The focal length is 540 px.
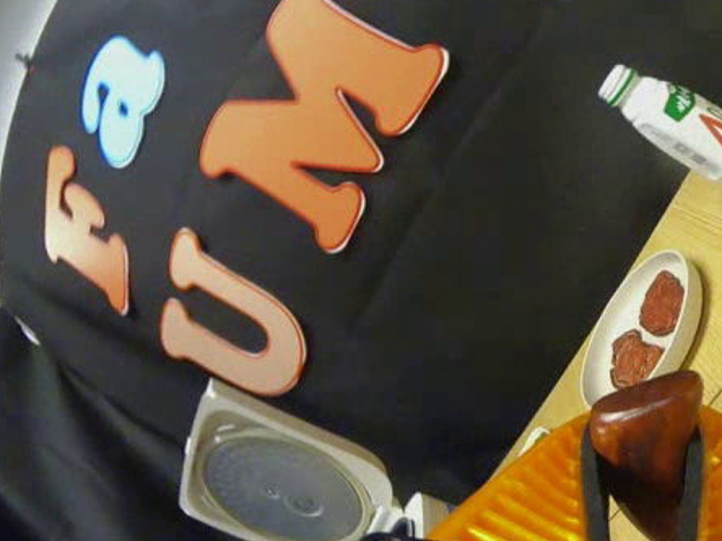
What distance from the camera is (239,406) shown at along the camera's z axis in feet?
1.647

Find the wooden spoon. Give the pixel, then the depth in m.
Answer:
(646,449), 0.097 m

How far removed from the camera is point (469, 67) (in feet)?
2.169

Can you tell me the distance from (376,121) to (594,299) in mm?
445

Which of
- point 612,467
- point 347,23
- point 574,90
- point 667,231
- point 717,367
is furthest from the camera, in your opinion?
point 347,23

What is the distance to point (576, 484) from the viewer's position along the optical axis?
3.78 inches

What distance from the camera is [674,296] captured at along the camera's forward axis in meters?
0.436

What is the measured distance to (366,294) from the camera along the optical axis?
0.827 m

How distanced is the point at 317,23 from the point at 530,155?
0.396 meters

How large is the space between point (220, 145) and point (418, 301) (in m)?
0.422

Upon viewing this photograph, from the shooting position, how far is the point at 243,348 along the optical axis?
3.137 feet

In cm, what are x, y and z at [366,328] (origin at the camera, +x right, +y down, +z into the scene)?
(0.5, 10.6, 85.2)

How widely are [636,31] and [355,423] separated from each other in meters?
0.886

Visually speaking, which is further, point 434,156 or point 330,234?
point 330,234

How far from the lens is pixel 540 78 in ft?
2.085

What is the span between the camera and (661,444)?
0.095m

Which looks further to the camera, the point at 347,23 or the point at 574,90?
the point at 347,23

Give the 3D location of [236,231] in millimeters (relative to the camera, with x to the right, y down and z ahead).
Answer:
(-215, -61, 857)
